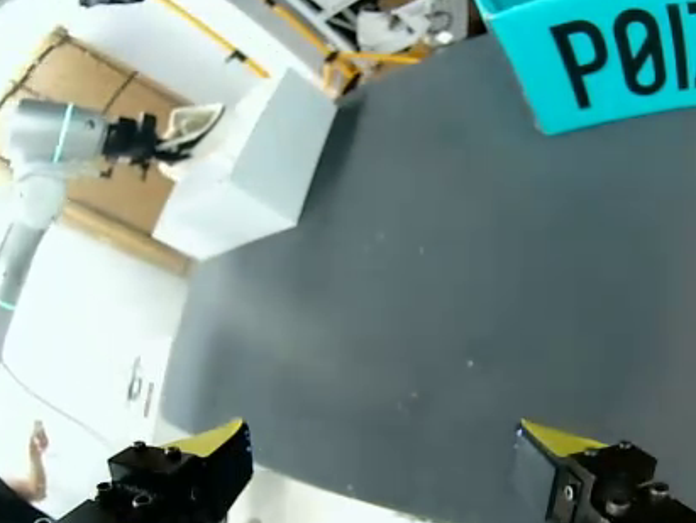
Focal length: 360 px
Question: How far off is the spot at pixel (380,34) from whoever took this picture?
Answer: About 216.5 cm.

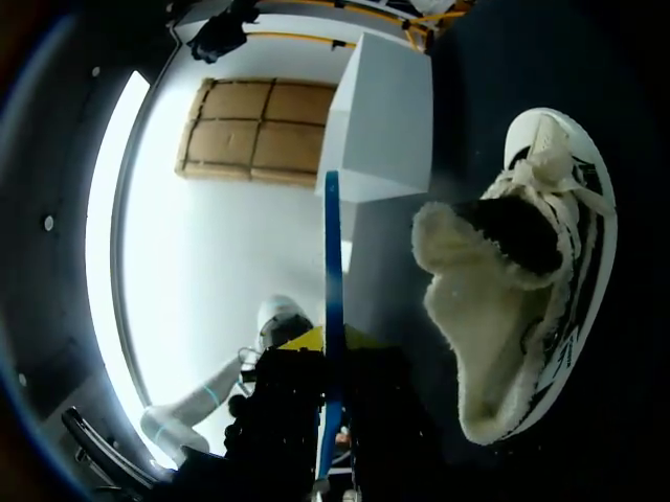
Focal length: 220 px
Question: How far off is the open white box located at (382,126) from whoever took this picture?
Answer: About 28.3 cm.

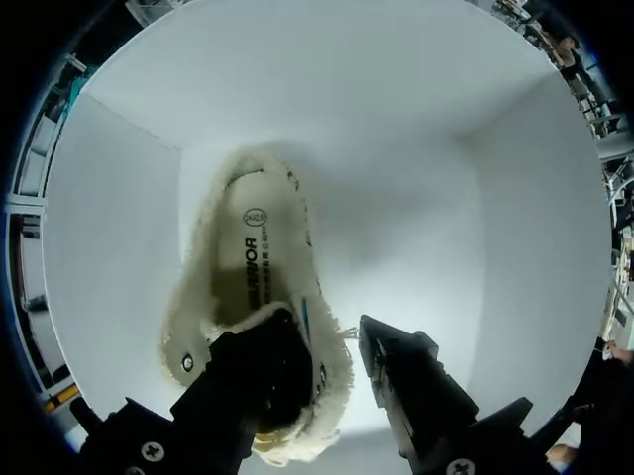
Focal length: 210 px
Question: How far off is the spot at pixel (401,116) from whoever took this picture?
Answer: About 14.2 cm.

